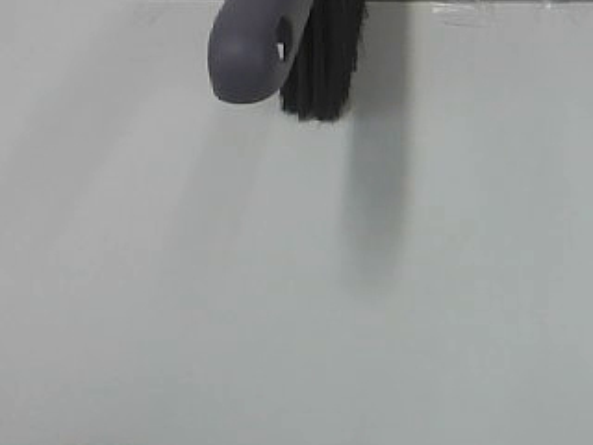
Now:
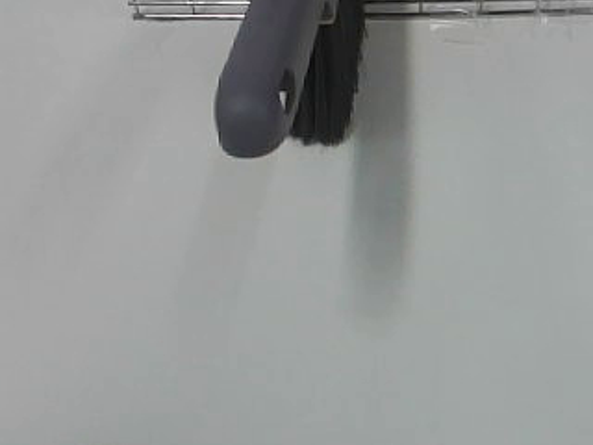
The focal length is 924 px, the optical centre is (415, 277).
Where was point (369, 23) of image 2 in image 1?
[369, 4]
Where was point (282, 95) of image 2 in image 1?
[279, 46]
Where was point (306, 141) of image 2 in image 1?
[302, 117]
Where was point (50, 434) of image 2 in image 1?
[25, 404]
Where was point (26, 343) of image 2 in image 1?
[4, 312]
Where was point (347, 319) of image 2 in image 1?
[340, 295]
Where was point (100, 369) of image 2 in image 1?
[80, 340]
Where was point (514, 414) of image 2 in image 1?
[512, 394]
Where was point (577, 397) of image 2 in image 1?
[577, 378]
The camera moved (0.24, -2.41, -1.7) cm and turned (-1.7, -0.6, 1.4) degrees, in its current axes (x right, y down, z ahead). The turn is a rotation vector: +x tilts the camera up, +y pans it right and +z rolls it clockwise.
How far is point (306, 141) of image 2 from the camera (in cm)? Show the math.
Same point in image 1: (302, 117)
Lens distortion: small
Without the rotation = (302, 117) rotated by (1.7, 0.6, -1.4) degrees = (307, 92)
Disparity in y = 92 - 141 = -49 px
Pixels from centre = 92 - 277 = -185 px
Depth = (focal length · move down - pixels from centre · move ahead) / disparity = (924 · (-2.41) - (-185) · (-1.7)) / (-49) = (-2226.84 - 314.5) / (-49) = -2541.34 / (-49) = 51.9 cm
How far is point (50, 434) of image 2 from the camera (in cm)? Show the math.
Same point in image 1: (25, 404)
Lens distortion: small
Without the rotation = (25, 404) rotated by (1.7, 0.6, -1.4) degrees = (41, 385)
Disparity in y = 385 - 434 = -49 px
Pixels from centre = 385 - 277 = 108 px
Depth = (focal length · move down - pixels from centre · move ahead) / disparity = (924 · (-2.41) - 108 · (-1.7)) / (-49) = (-2226.84 - (-183.6)) / (-49) = -2043.24 / (-49) = 41.7 cm
